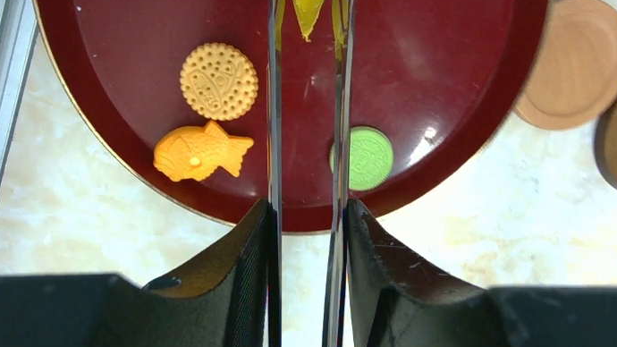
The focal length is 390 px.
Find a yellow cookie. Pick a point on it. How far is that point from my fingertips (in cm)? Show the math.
Where the fingertips would meet: pixel (309, 209), depth ≈ 14.9 cm
Yellow cookie: pixel (217, 74), depth ≈ 24.0 cm
Forward = object depth - fingertip depth = 24.0 - 14.9 = 9.1 cm
Right of the fingertips ≈ -5.7 cm
Down from the fingertips ≈ -7.2 cm
Straight-line distance = sqrt(forward^2 + right^2 + down^2) = sqrt(9.1^2 + (-5.7)^2 + (-7.2)^2) = 12.9 cm
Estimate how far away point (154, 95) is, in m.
0.252
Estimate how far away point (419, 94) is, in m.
0.264
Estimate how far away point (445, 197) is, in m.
0.292
